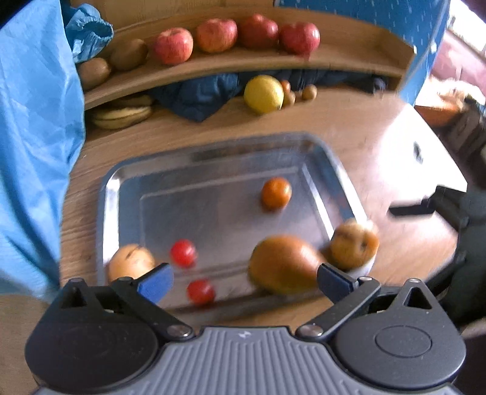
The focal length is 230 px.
Q: width check, the cherry tomato @ (200, 292) vs 1.1 centimeters: is it wider
(A) Yes
(B) No
A: A
Q: From where this photo was taken, how far away is the pear @ (284, 264)?
(A) 18.1 centimeters
(B) 29.3 centimeters
A: A
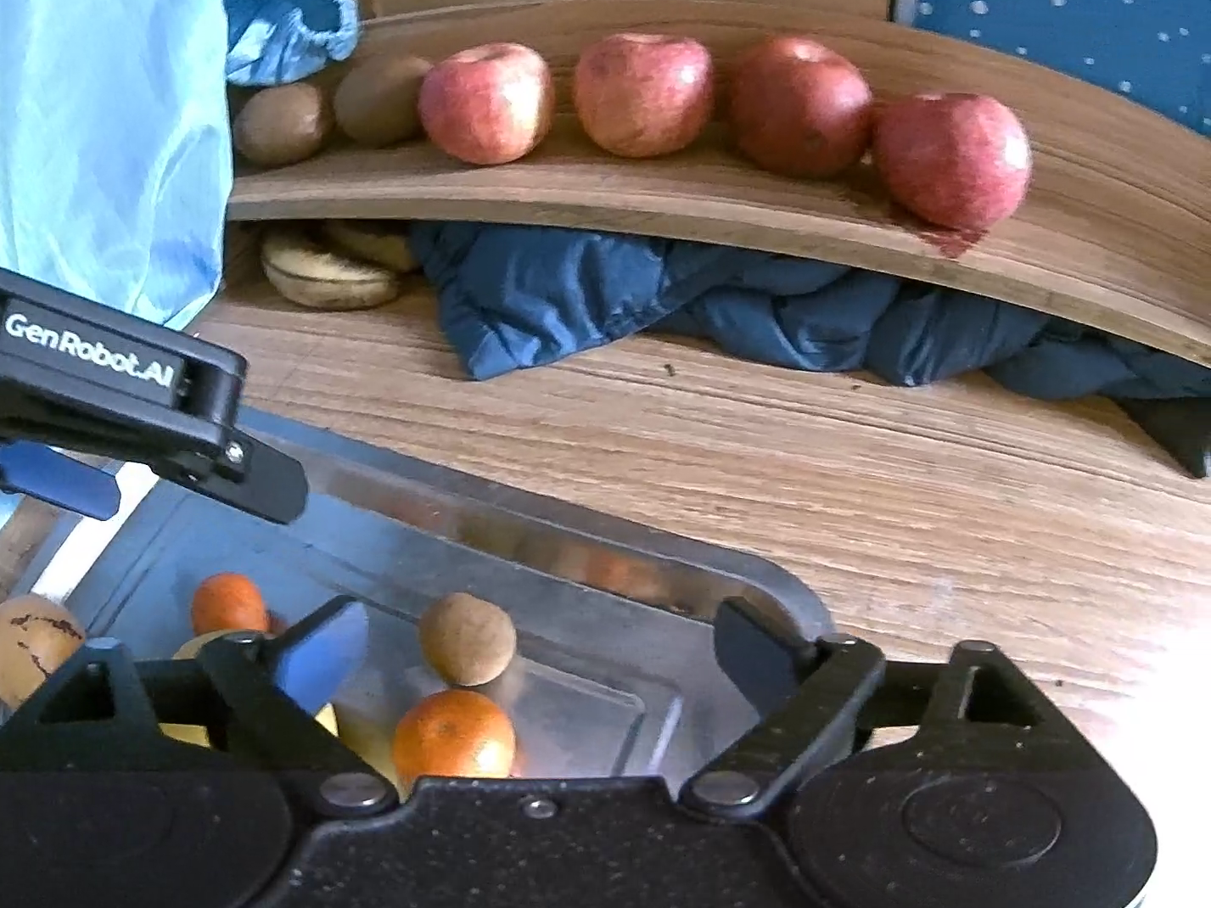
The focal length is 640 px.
Q: width check, the brown kiwi @ (468, 639) vs 6 centimeters: is it wider
(A) Yes
(B) No
A: B
Q: From where this photo was taken, how far away is the curved wooden shelf @ (619, 196)?
(A) 12.0 centimeters
(B) 24.7 centimeters
A: B
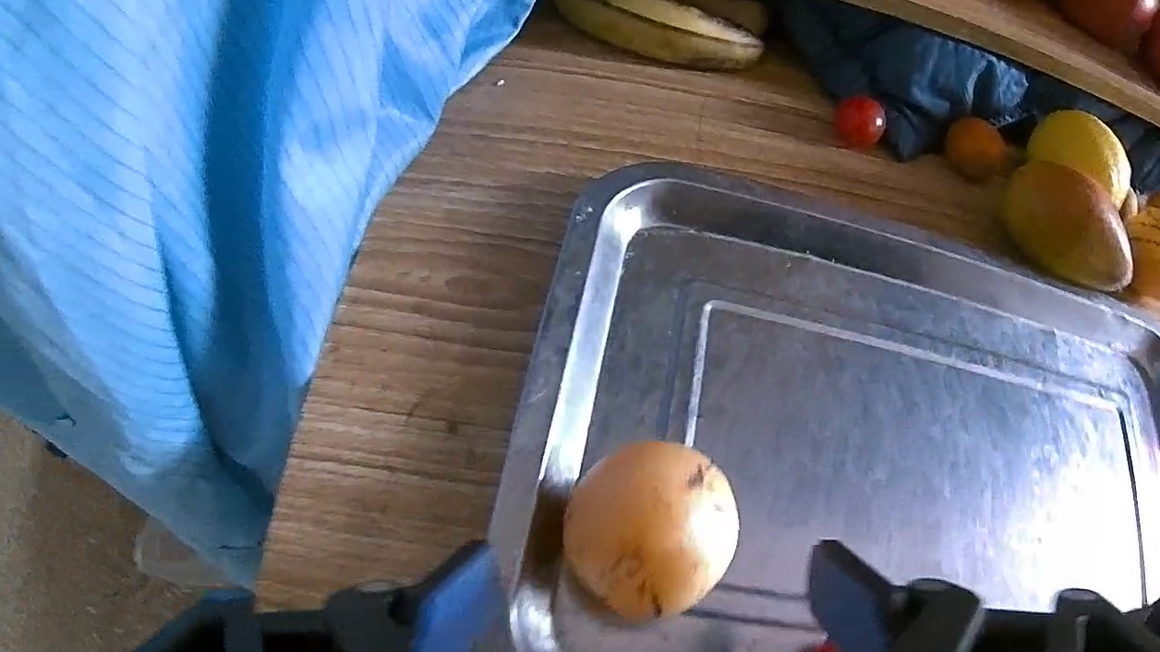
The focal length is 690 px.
Q: width check, the round yellow-orange fruit @ (652, 530) vs 9.5 centimeters: is it wider
(A) No
(B) Yes
A: A
Q: From where this photo was taken, how far away is the lemon @ (1081, 150)?
(A) 29.1 centimeters
(B) 19.1 centimeters
(C) 12.6 centimeters
A: A
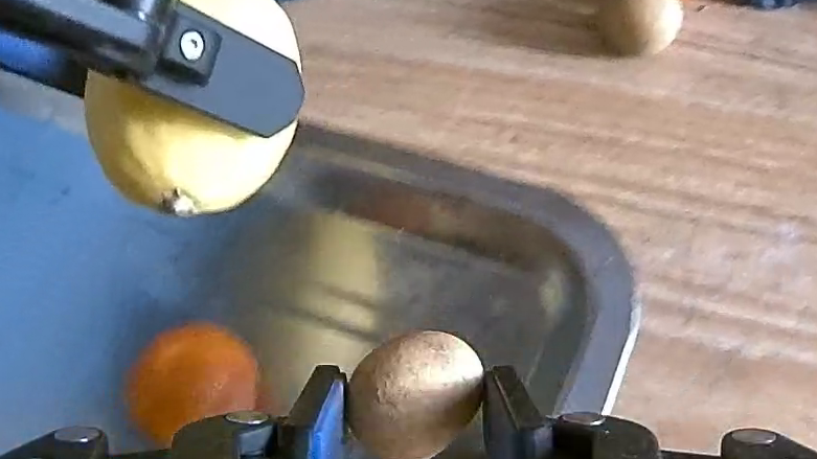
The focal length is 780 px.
Q: width check, the small brown kiwi @ (417, 396) vs 1.7 centimeters: is it wider
(A) Yes
(B) No
A: A
Q: From where this photo was taken, how far away is the small brown kiwi @ (417, 396)?
(A) 26.2 centimeters
(B) 13.6 centimeters
A: B
